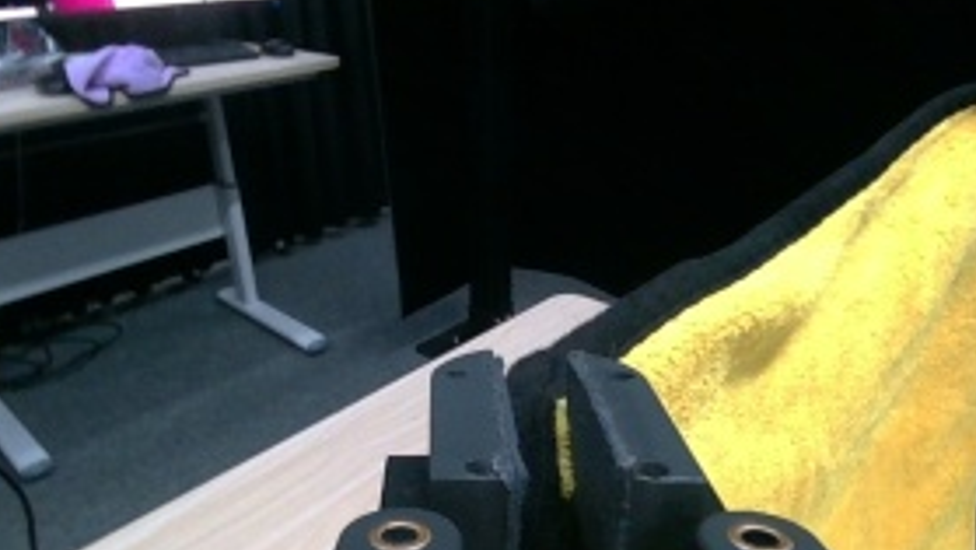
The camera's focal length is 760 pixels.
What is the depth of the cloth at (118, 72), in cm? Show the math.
True size ≈ 22.6 cm
Opposite edges: (67, 83), (166, 63)
Size in pixels = √((166 - 67)² + (83 - 63)²) = 101 px
Distance from the camera = focal length · true size / size in pixels = 760 · 22.6 / 101 = 170.1 cm
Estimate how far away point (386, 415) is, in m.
0.62
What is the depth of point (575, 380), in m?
0.10
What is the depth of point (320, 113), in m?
2.81
